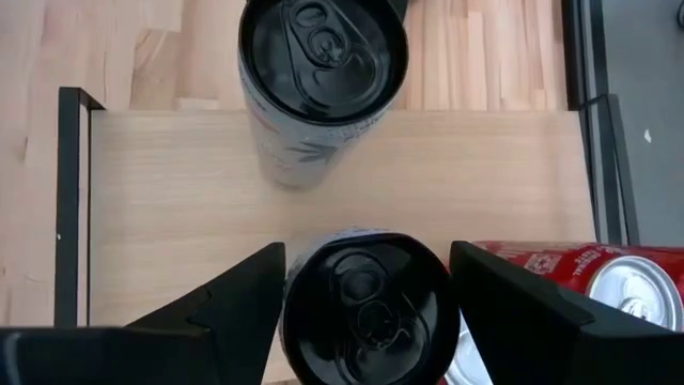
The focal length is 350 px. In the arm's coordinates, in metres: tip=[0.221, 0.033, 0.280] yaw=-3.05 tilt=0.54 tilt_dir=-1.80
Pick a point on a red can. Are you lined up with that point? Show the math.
Red can: pixel (631, 277)
Going straight down, the gripper lands at: (372, 254)
Error right in the picture ~ 0.131 m
Error up in the picture ~ -0.012 m
Picture right, in the arm's axes = (cos(yaw), sin(yaw)) = (cos(-3.05), sin(-3.05)) = (-0.996, -0.091)
Picture up, in the arm's axes = (-sin(yaw), cos(yaw)) = (0.091, -0.996)
Move = error right * picture right + error up * picture up = 0.131 * (-0.996, -0.091) + (-0.012) * (0.091, -0.996) = (-0.132, 0.000) m
Goal = tip + move = (0.221, 0.033) + (-0.132, 0.000) = (0.089, 0.033) m
Length of the move = sqrt((-0.132)**2 + 0.000**2) = 0.132 m
Lined up (within 0.02 m)? 0.132 >= 0.02, so no
